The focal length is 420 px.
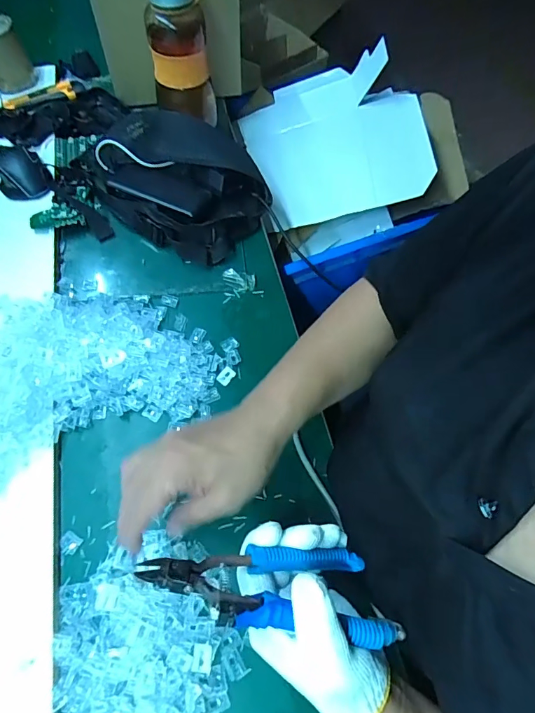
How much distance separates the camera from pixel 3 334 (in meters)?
0.486

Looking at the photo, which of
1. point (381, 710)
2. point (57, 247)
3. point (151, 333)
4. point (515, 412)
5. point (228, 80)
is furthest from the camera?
point (228, 80)

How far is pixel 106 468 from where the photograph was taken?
453mm

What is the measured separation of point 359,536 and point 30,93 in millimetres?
861

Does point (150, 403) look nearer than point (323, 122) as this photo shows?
Yes

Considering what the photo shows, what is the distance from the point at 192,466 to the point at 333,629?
0.146 m

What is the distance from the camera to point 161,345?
19.68 inches

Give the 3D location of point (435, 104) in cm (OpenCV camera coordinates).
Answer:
(35.6, -53.5, 88.5)

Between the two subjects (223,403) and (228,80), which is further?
(228,80)

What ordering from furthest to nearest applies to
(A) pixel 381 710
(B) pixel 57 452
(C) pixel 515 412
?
(B) pixel 57 452 → (A) pixel 381 710 → (C) pixel 515 412

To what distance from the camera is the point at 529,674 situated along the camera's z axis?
202mm

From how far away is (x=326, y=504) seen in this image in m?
0.434

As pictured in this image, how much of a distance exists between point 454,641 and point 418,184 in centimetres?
84.4

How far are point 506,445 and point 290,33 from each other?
4.737 ft

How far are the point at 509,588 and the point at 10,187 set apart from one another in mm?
740

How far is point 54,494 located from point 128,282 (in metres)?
0.276

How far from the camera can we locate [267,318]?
1.790ft

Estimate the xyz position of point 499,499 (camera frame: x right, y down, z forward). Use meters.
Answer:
(0.126, 0.077, 0.226)

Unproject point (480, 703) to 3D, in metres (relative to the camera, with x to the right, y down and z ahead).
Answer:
(0.123, 0.199, 0.239)

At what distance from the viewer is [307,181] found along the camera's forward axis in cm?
91.0

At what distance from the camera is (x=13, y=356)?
441 millimetres

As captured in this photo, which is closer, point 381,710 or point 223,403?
point 381,710

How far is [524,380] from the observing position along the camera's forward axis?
21.4 centimetres
